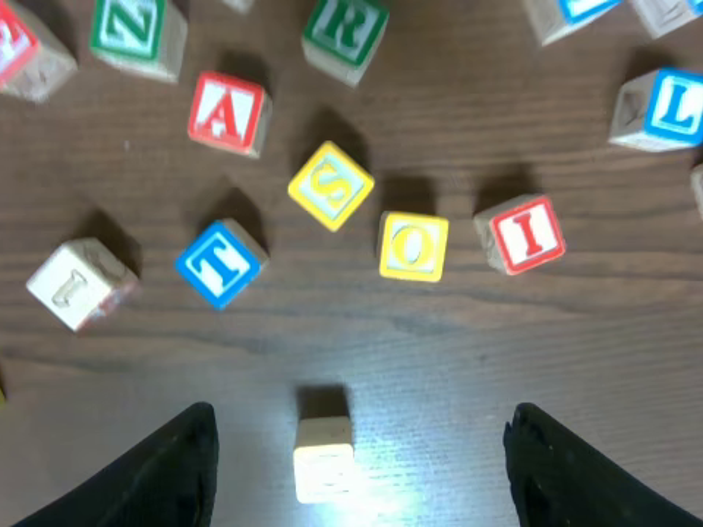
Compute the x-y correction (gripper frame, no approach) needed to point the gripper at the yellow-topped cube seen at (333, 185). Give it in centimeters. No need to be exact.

Left: 1 centimetre, up: 1 centimetre.

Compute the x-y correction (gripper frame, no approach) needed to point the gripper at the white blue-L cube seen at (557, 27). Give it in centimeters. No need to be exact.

Right: 9 centimetres, up: 7 centimetres.

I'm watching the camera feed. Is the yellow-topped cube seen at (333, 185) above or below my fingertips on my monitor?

The yellow-topped cube seen at (333, 185) appears above the fingertips in the image.

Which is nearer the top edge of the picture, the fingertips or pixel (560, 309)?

Pixel (560, 309) is nearer the top of the picture than the fingertips.

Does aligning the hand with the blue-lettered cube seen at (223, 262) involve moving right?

No.

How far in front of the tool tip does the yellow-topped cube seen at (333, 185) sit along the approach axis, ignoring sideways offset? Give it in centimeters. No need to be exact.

14 centimetres.

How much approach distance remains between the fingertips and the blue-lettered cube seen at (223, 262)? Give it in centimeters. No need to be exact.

13 centimetres.

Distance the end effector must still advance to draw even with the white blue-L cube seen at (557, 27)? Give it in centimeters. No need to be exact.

18 centimetres.

